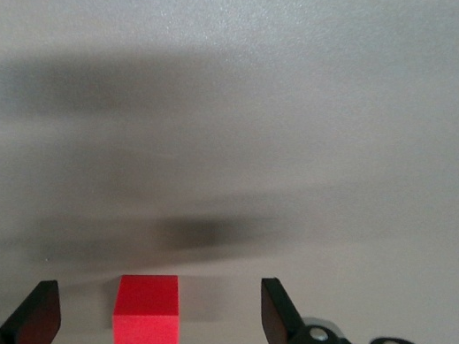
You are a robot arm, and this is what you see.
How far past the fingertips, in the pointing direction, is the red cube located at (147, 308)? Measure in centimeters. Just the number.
2.1

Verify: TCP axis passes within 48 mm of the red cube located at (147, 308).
yes

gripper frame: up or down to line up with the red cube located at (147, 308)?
down

